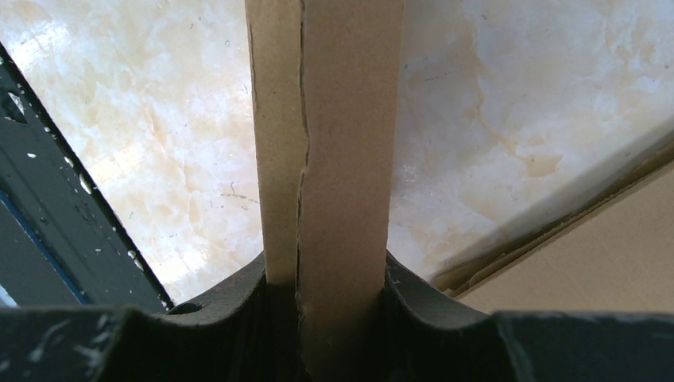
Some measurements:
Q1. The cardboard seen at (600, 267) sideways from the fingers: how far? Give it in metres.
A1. right: 0.149

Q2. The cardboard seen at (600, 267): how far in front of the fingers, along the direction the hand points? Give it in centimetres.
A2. 0.9

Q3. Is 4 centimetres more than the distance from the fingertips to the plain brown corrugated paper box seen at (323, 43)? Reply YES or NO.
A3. NO

